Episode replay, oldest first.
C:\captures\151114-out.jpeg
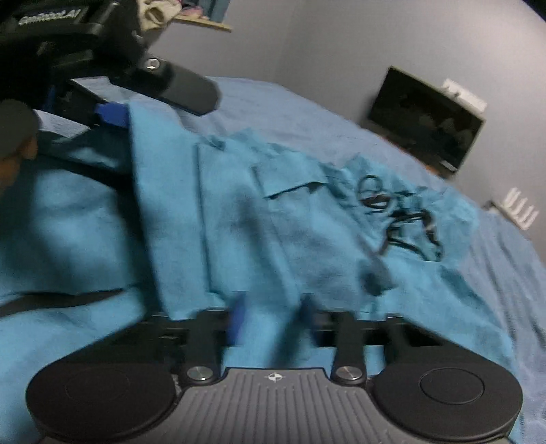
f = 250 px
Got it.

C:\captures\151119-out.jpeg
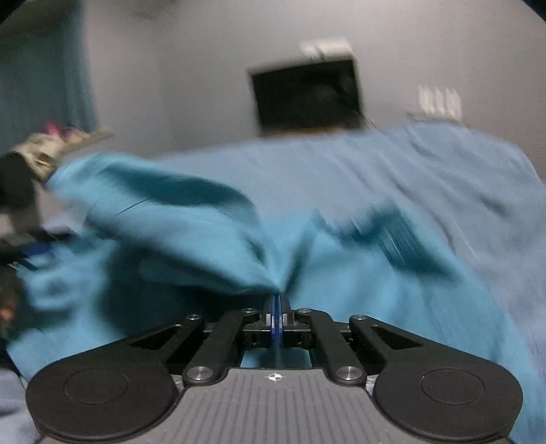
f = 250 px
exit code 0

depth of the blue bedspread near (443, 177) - 0.41 m
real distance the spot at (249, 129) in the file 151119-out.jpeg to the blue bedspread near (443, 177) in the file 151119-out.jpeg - 1.97 m
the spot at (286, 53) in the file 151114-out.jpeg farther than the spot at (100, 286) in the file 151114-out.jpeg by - 1.95 m
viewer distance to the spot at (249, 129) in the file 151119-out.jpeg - 2.10 m
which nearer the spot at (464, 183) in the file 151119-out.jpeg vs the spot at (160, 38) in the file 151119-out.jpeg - the spot at (464, 183) in the file 151119-out.jpeg
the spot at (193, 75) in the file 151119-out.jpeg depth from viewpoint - 2.03 m
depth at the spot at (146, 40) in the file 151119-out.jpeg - 1.86 m
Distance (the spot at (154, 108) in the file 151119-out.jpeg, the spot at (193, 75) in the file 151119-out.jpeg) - 0.54 m
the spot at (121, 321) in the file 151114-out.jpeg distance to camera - 0.16 m
